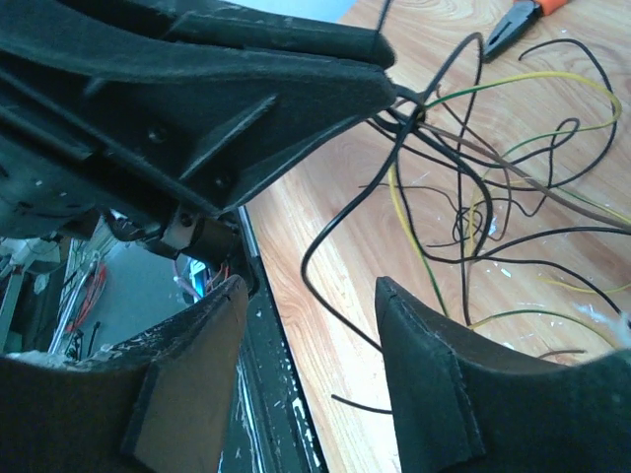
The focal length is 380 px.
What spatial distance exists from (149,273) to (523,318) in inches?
23.60

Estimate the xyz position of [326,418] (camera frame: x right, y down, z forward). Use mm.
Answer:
(13, 165, 342)

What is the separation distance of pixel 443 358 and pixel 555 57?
1.273ft

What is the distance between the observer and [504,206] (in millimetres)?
322

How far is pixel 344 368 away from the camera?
0.352 m

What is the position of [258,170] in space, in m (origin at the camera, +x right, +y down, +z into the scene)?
(-0.021, -0.024, 0.149)

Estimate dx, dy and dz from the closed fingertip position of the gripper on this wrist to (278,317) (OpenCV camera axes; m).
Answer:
(-0.033, 0.077, 0.291)

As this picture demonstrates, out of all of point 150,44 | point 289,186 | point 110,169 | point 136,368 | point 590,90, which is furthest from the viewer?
point 289,186

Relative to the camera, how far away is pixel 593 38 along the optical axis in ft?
1.097

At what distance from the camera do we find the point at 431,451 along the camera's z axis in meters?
0.080

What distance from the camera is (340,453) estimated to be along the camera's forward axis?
12.59 inches

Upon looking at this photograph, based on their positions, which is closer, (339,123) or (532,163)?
(339,123)

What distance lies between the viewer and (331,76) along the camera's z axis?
114mm

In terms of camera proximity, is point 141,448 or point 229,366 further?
point 229,366

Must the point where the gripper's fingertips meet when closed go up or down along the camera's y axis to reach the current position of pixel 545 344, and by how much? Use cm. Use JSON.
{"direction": "down", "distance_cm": 5.6}

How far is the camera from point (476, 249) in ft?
1.039

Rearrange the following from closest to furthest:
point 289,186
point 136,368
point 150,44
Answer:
1. point 136,368
2. point 150,44
3. point 289,186

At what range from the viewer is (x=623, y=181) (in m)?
0.273

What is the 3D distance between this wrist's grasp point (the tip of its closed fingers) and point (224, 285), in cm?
2.9

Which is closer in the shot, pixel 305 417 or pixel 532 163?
pixel 532 163

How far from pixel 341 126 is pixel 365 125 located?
36.7 centimetres

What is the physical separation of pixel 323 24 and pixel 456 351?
102 mm

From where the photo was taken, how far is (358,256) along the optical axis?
39.8 cm

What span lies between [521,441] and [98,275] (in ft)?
2.994

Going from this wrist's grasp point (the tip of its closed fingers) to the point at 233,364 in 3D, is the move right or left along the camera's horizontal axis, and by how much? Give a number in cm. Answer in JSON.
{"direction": "left", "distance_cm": 2.0}

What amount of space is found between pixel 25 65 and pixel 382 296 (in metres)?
0.129

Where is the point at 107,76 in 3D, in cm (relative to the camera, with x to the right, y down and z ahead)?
(-5.7, -4.4, 10.6)
